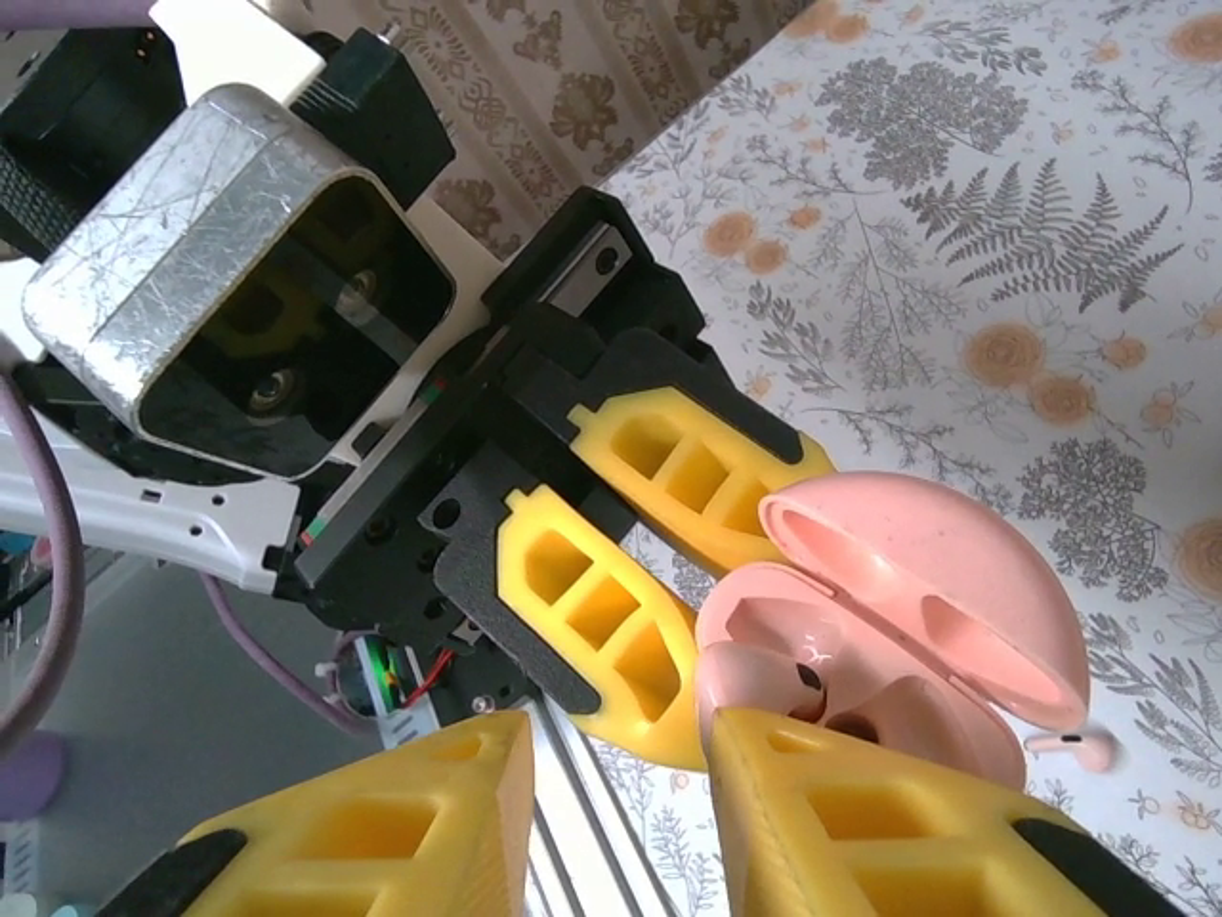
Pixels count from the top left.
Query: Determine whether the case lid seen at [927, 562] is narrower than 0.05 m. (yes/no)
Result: Yes
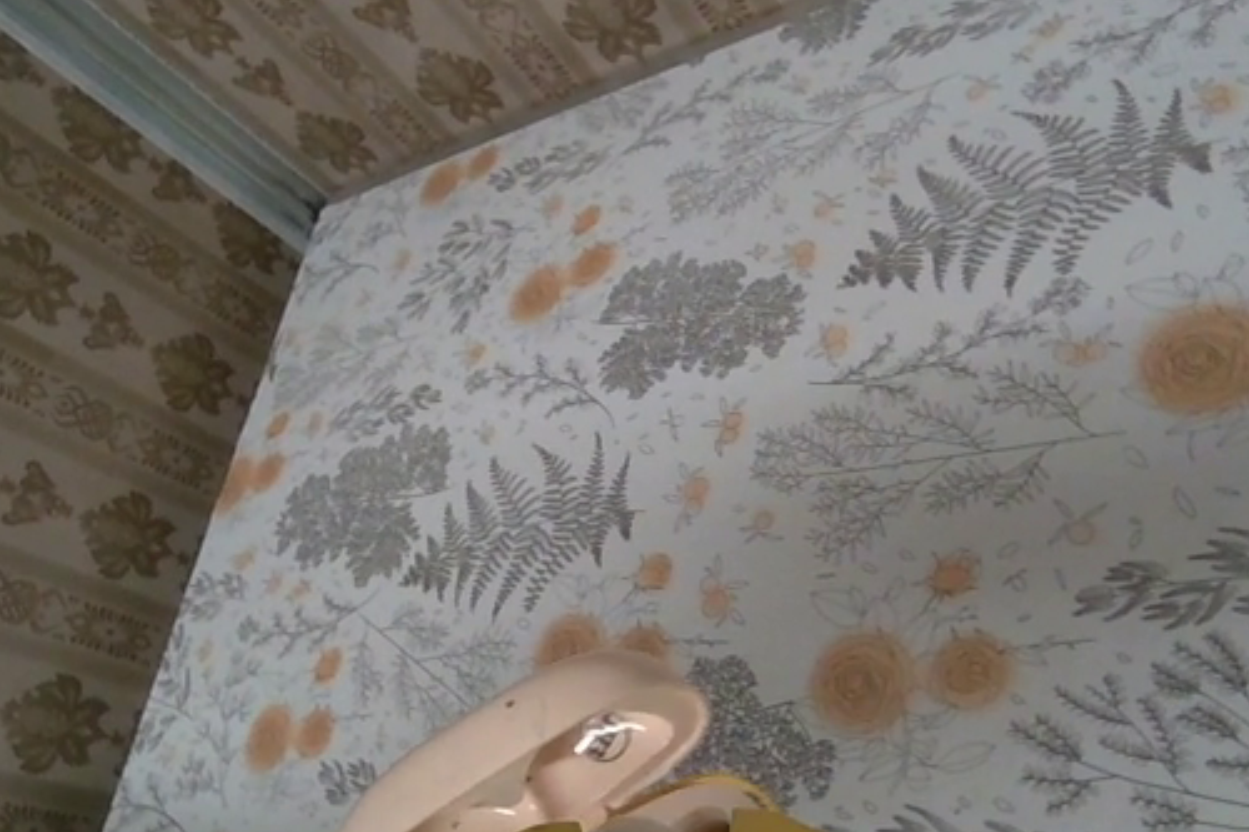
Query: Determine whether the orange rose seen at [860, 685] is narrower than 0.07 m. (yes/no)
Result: Yes
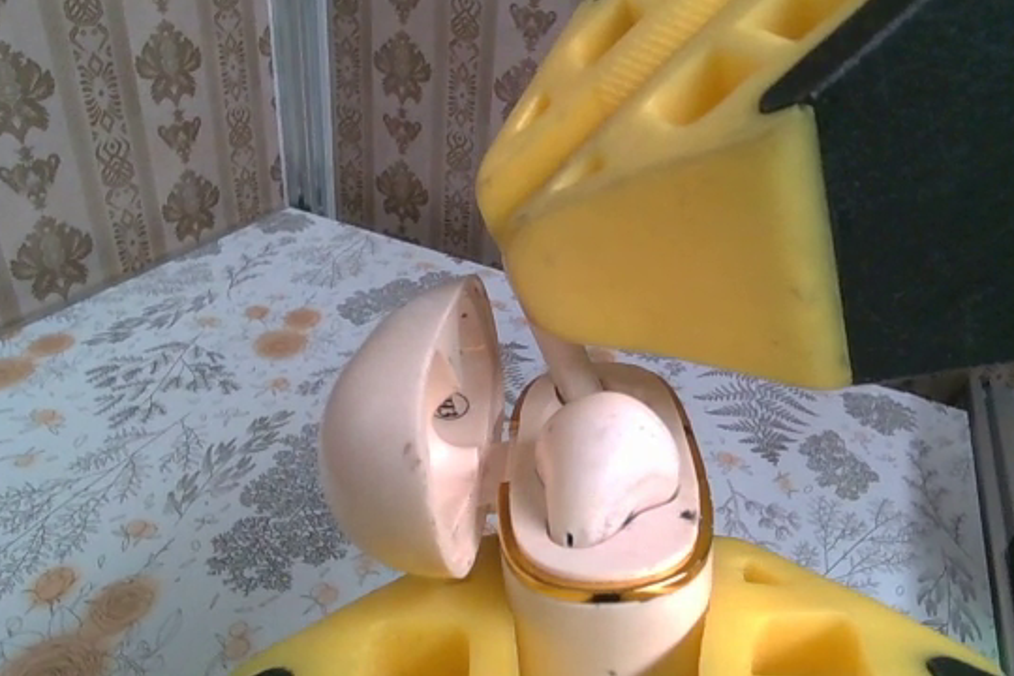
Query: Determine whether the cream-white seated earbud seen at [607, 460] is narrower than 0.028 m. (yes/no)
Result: Yes
